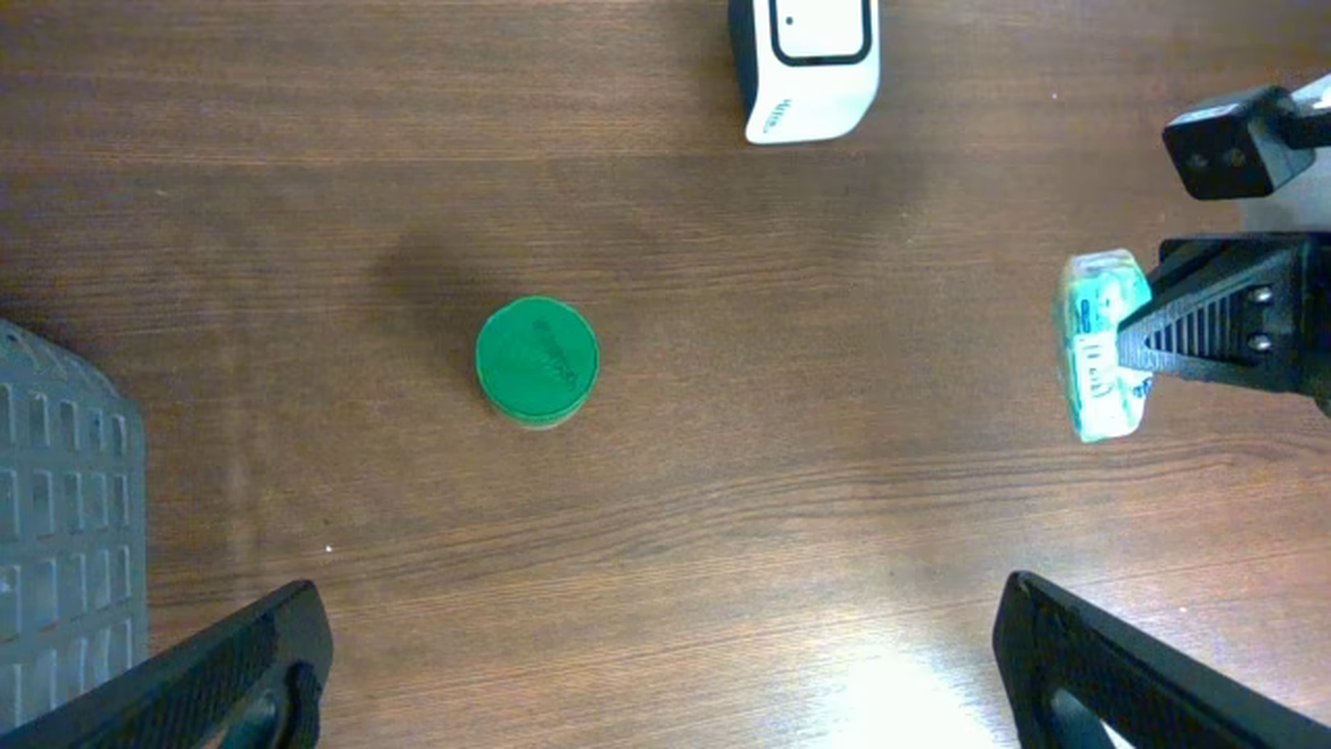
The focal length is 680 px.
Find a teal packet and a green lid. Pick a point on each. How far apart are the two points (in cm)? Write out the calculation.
Teal packet: pixel (1103, 283), depth ≈ 30.0 cm
Green lid: pixel (537, 354), depth ≈ 36.3 cm
Offset in the image plane ≈ 26.7 cm
Depth offset = 36.3 - 30.0 = 6.3 cm
Distance = √(offset in the image plane² + depth offset²) = √(26.7² + 6.3²) = 27.4 cm
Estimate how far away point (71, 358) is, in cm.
33.2
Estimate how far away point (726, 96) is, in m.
0.50
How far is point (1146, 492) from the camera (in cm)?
52.5
